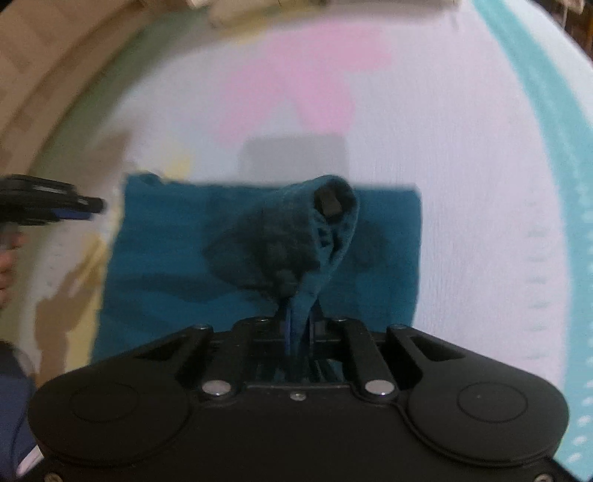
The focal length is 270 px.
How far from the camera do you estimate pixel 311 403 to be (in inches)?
2.11

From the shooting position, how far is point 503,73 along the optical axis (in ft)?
0.719

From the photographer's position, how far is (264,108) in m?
0.295

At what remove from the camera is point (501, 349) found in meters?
0.147

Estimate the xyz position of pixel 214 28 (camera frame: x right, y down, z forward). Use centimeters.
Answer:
(-18.3, -49.1, 47.4)

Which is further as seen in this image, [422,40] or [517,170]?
[422,40]

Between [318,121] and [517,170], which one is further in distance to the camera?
[318,121]

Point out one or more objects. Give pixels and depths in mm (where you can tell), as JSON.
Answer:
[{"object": "teal pants", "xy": [178, 267]}, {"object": "bed sheet", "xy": [463, 185], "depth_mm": 195}]

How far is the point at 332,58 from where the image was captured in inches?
11.80

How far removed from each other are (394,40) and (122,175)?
42.1 cm

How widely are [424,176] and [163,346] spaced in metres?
0.216

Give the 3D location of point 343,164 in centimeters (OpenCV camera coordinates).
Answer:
(4.1, -7.0, 23.4)

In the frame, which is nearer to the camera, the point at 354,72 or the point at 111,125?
the point at 354,72

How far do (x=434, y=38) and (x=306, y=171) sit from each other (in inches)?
11.24

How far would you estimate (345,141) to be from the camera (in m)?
0.243

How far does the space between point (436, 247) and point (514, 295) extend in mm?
74

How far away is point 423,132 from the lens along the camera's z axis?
222 mm

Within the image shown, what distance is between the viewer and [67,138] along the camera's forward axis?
0.499 metres
